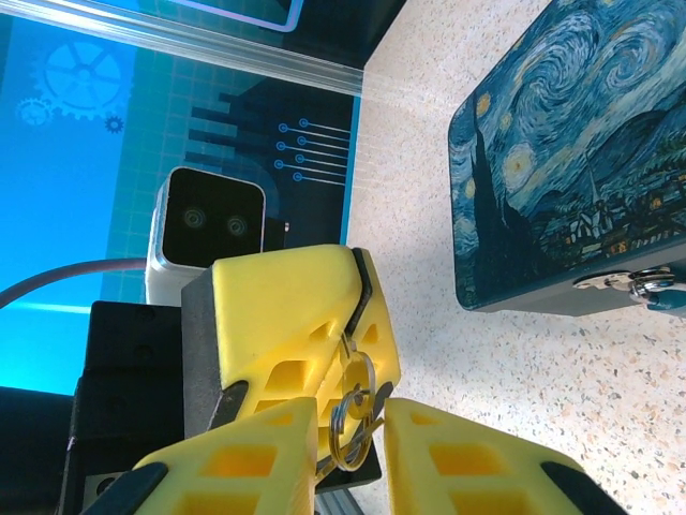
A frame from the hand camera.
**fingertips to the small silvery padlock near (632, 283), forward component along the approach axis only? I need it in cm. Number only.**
7.8

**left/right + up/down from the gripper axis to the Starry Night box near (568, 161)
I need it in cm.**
right: 8.9 / up: 3.4

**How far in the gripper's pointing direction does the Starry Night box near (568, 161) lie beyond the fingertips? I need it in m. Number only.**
0.102

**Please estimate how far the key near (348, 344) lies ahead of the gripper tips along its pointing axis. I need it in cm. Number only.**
1.3

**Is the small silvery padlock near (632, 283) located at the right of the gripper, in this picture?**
yep

